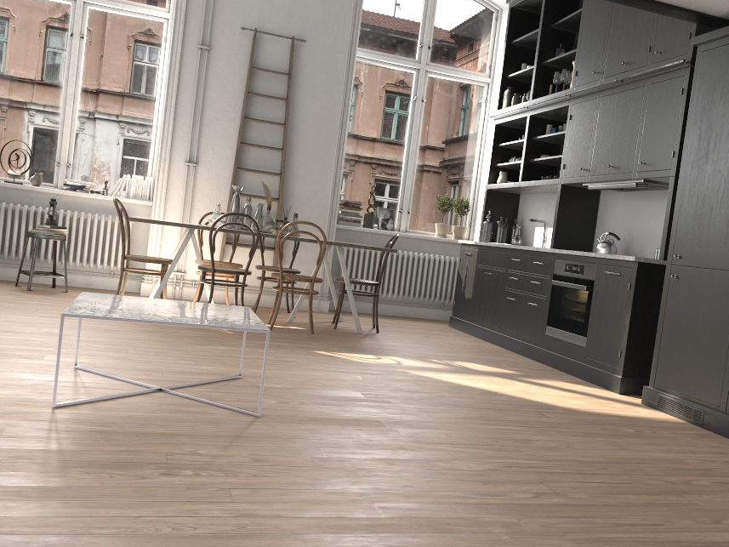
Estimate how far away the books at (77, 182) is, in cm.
756.6
